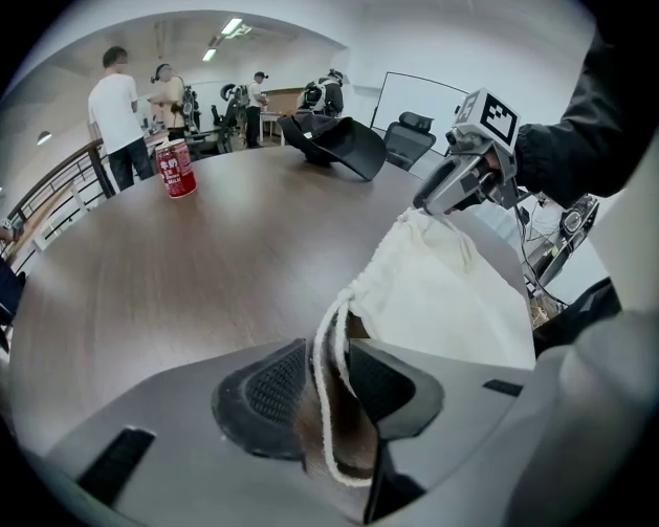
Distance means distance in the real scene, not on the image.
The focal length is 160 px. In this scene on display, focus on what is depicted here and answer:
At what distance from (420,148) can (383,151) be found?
3.993ft

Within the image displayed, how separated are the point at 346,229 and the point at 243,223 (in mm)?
127

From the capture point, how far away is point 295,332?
0.357 feet

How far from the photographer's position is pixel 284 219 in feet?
0.620

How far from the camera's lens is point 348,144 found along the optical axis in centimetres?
35.5

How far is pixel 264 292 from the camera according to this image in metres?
0.124

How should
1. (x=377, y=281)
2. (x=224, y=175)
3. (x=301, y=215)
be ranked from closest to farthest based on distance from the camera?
(x=377, y=281)
(x=301, y=215)
(x=224, y=175)

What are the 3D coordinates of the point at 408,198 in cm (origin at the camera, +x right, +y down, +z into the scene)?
(17.8, -14.7, 32.1)

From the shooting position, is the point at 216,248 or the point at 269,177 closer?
the point at 216,248

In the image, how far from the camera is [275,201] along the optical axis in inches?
8.37

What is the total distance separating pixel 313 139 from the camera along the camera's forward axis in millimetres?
357

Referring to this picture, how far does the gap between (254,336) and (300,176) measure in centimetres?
29.2

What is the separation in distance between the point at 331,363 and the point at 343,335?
21 millimetres

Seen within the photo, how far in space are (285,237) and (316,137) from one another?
14.15 inches

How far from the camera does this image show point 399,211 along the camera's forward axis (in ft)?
0.876

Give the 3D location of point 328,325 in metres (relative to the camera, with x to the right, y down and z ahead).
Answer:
(-0.001, 0.048, 0.118)

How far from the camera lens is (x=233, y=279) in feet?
0.410

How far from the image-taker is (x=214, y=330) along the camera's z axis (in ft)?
0.313

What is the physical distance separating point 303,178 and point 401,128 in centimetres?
154.4

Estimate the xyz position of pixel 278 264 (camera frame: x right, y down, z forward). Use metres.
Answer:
(-0.049, 0.001, 0.144)

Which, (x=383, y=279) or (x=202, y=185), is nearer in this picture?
(x=383, y=279)

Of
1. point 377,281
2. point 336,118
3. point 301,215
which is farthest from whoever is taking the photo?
point 336,118

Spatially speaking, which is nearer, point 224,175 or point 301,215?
point 301,215
